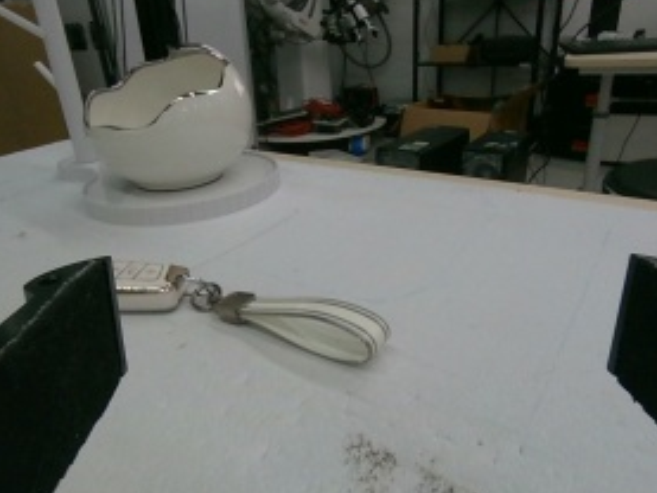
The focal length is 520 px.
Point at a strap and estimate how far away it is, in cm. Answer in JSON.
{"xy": [333, 335], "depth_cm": 23.5}
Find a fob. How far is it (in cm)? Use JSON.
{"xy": [148, 283], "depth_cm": 26.9}
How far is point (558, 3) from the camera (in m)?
2.652
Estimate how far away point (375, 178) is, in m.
0.450
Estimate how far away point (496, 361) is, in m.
0.211
